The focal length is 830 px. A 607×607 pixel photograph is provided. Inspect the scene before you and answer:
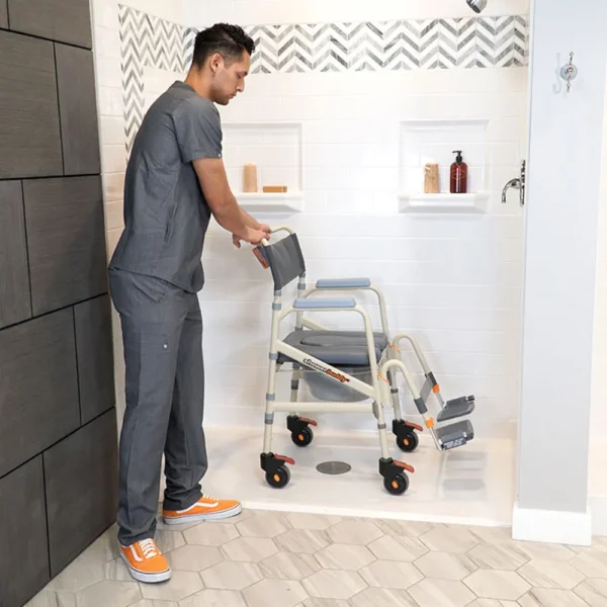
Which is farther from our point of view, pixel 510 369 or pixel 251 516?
pixel 510 369

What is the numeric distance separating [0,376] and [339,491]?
138cm

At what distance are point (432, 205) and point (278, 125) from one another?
2.44 ft

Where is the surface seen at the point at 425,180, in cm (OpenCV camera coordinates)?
(50, -51, 343)

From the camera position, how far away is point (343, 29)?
11.2 ft

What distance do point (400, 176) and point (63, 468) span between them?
181 cm

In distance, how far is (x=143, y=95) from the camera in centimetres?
315

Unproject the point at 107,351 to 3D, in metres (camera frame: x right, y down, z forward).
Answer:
(-0.66, 0.16, 2.81)

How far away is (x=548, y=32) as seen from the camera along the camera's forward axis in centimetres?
245

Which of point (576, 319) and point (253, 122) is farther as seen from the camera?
point (253, 122)

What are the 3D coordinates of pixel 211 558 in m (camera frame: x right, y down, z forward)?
(-0.29, 0.81, 2.64)

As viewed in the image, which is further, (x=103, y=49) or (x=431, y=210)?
(x=431, y=210)

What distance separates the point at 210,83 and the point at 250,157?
3.25 ft

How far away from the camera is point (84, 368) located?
8.75 feet

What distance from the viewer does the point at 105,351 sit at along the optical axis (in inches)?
110

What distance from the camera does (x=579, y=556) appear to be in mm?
2602

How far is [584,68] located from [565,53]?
73mm

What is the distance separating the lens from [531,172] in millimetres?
2549

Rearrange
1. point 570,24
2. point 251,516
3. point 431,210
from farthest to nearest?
point 431,210
point 251,516
point 570,24

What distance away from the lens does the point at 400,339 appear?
348 centimetres

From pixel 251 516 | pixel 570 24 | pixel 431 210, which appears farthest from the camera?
pixel 431 210

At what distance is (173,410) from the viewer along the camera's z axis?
2814 millimetres

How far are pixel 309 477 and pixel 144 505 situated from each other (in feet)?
2.71
